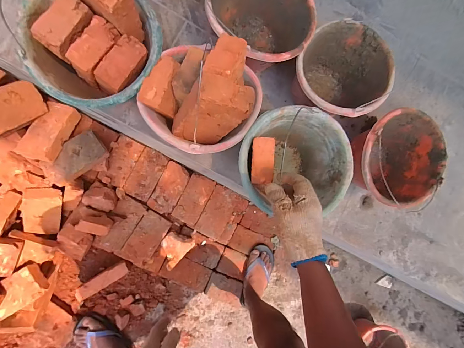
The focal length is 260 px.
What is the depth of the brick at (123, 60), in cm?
49.6
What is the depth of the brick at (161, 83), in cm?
53.5
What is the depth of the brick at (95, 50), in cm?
49.6
